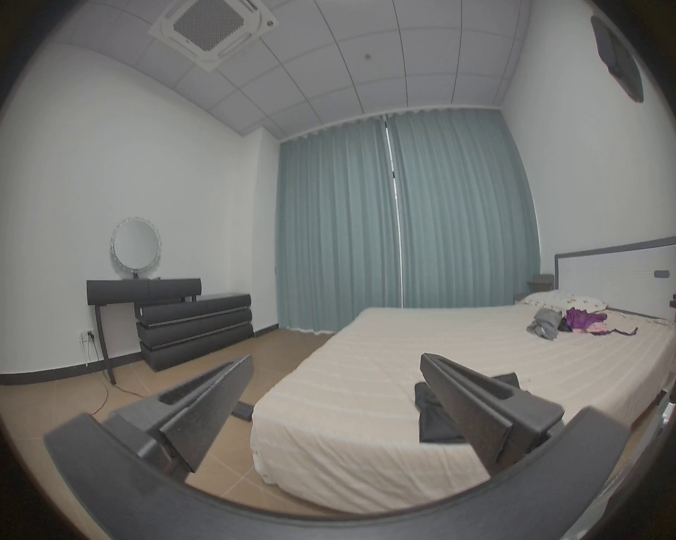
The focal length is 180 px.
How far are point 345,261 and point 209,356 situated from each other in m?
1.769

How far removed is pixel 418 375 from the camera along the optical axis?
1.669ft

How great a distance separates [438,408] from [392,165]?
2298 millimetres

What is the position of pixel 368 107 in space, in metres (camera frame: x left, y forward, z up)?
(-0.419, 1.878, 2.127)

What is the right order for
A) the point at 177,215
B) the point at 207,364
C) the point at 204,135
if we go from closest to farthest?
the point at 207,364 → the point at 177,215 → the point at 204,135

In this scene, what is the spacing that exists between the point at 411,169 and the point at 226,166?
2393 millimetres

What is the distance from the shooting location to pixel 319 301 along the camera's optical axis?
226.3 centimetres

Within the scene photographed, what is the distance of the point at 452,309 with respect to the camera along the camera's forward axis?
142.3 cm

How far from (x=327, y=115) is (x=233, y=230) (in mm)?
2021

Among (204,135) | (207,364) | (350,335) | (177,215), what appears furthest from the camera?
(204,135)

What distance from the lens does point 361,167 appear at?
2.087m

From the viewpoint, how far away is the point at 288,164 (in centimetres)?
249.3

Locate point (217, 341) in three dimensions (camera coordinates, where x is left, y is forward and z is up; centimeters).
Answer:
(119.3, 155.9, -71.5)

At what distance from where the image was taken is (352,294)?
6.905 feet

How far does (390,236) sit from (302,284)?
4.072ft

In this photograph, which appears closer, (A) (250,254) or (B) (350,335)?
(B) (350,335)

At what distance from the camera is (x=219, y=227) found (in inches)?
79.90

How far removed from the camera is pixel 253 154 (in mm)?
2151

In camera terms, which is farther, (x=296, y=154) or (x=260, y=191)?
(x=296, y=154)

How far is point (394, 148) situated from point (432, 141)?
1.586 feet

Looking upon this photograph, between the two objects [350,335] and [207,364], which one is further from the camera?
[207,364]

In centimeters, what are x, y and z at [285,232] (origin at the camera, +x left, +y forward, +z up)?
(71.4, 245.6, 52.5)

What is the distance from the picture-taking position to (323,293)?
2246 millimetres
